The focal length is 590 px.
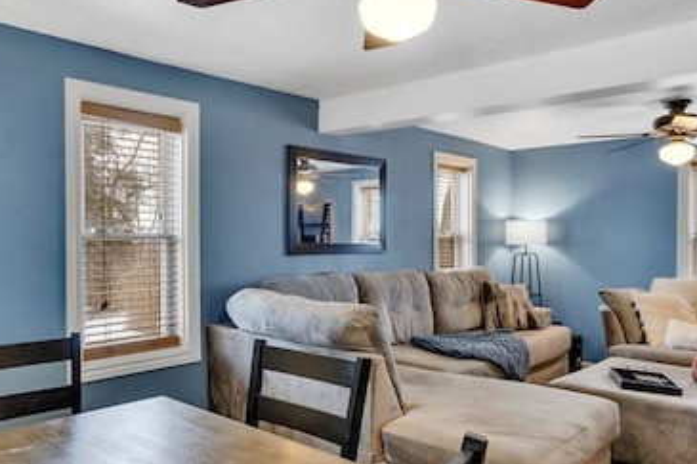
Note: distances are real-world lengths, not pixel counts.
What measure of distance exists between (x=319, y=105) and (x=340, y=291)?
138 centimetres

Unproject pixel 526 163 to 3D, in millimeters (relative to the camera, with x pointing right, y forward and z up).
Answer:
(2004, 6791, 774)

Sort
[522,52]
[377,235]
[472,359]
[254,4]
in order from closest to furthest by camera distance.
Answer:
[254,4] < [522,52] < [472,359] < [377,235]

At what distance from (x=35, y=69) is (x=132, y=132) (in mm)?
607

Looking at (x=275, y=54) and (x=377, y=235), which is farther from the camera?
(x=377, y=235)

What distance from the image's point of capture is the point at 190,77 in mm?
3594

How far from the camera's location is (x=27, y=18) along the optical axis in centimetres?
272

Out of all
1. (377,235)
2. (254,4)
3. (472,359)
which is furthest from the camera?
(377,235)

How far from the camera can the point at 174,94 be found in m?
3.52

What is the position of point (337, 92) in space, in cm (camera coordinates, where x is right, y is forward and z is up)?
(-8, 417, 97)

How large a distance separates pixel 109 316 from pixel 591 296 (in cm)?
490

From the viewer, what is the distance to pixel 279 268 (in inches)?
163

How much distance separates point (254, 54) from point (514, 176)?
4.36 metres

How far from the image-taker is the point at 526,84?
3.35m

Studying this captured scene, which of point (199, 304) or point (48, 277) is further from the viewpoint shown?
point (199, 304)

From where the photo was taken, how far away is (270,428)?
10.2 feet

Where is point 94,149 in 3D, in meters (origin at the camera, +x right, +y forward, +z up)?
(-1.38, 3.19, 0.44)

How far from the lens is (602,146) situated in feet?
20.2

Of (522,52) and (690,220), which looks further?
(690,220)

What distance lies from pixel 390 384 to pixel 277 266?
1.61 meters

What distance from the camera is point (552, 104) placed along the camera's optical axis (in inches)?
136

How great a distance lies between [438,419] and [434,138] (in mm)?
3486

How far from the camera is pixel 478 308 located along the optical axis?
527cm
